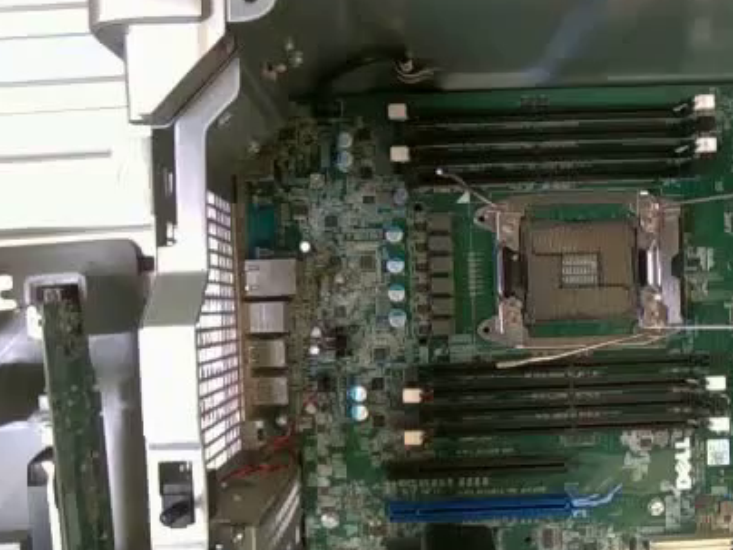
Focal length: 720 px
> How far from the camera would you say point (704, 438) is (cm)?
I'd say 34.4 cm.
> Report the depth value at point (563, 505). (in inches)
I'd estimate 13.3 in.
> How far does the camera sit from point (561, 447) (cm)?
34.8 cm.
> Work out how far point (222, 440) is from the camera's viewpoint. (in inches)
Roughly 11.2 in.
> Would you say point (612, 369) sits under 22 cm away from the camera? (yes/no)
no
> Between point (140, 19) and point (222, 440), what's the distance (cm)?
Roughly 15.5 cm.
